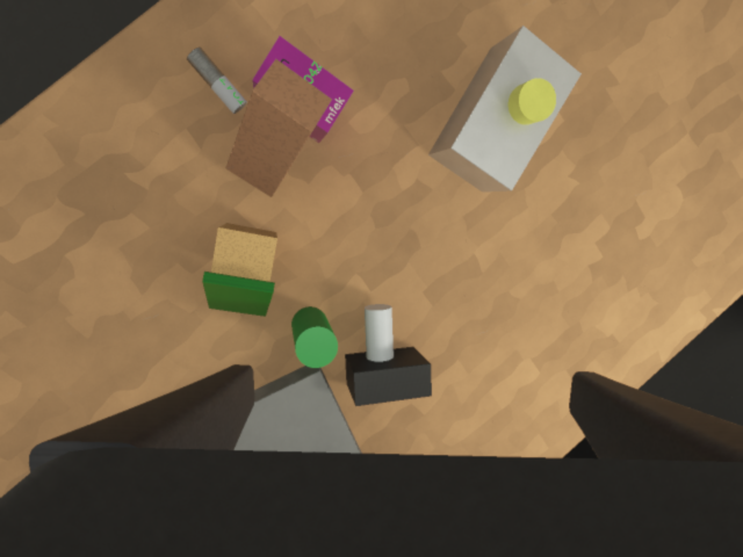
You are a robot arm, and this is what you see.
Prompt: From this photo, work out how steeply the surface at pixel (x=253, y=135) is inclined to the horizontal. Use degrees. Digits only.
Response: 62

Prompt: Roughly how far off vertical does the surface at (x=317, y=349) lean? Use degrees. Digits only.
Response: 90

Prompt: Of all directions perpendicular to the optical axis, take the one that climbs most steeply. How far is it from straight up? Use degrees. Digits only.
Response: 75

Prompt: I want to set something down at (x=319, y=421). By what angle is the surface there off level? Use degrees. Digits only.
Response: 0

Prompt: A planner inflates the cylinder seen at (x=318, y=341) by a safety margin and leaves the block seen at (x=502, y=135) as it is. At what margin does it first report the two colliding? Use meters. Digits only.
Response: 0.17

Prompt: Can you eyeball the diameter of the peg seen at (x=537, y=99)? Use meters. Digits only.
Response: 0.03

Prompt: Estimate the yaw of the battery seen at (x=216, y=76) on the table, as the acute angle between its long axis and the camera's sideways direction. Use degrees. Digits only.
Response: 50

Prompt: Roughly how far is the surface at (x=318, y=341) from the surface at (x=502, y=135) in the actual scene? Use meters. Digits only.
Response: 0.21

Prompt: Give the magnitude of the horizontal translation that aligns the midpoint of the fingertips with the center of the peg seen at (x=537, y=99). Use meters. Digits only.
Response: 0.20

